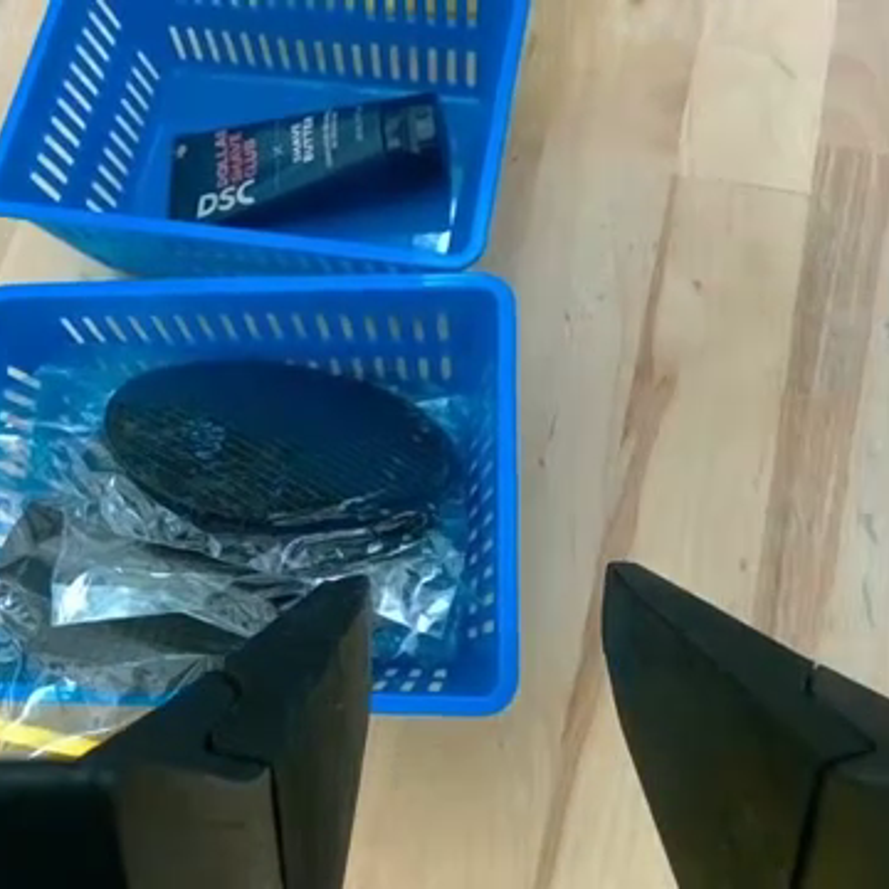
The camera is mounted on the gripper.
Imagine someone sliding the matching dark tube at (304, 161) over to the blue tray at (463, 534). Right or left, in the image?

right

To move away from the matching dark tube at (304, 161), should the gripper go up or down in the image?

down

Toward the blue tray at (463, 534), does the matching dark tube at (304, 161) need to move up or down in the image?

down

